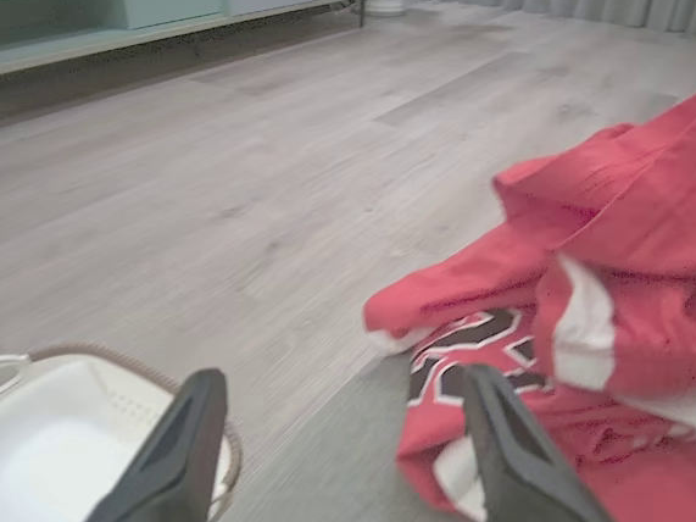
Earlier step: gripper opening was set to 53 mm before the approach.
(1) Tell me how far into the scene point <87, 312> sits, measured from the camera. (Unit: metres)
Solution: approximately 0.96 metres
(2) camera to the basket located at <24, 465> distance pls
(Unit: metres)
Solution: approximately 0.57 metres
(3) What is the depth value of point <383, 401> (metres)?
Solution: approximately 0.29 metres
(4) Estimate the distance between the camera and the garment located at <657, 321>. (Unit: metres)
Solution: approximately 0.20 metres
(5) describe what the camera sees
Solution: A crumpled red piece of clothing with white and black parts is on the right, with a white-lined container at lower left and the gripper's two dark fingers at the bottom.
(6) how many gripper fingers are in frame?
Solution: Two gripper fingers are visible.
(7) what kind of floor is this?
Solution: It's a light greyish wood-look plank floor.
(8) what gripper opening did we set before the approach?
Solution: 53 mm
